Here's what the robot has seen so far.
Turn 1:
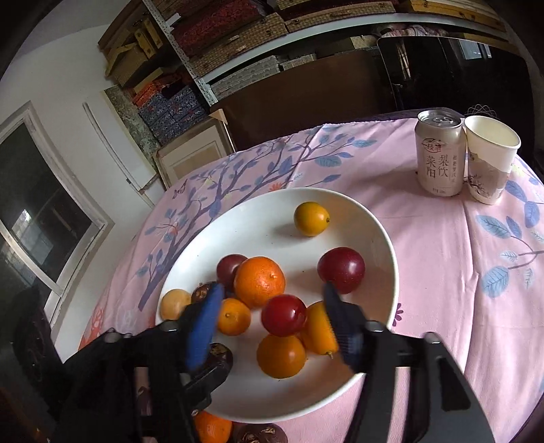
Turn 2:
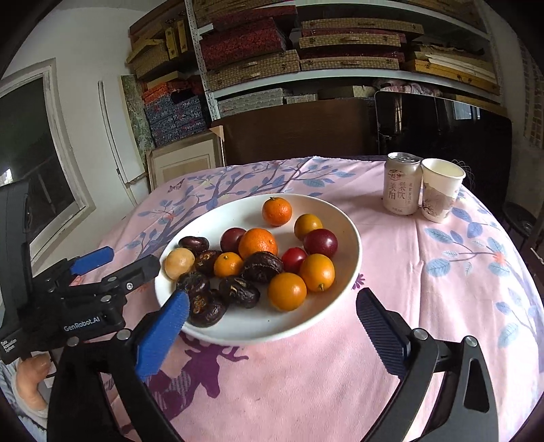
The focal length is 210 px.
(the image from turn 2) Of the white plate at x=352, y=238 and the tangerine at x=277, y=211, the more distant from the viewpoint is the tangerine.
